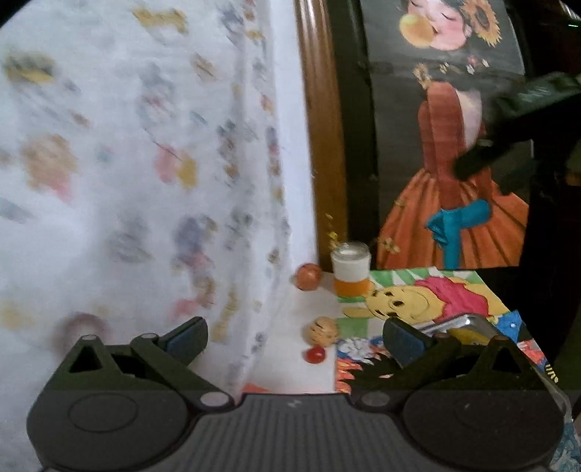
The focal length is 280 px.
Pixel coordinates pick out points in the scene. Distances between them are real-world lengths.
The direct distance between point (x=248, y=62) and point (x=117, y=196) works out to 343mm.
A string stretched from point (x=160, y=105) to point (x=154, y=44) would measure 54mm.
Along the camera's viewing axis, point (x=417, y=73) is 684mm out.
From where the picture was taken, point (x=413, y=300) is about 546mm away.
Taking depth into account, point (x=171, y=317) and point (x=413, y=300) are 515mm apart.
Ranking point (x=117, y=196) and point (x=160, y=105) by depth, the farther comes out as point (x=160, y=105).
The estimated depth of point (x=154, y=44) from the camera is 153mm.
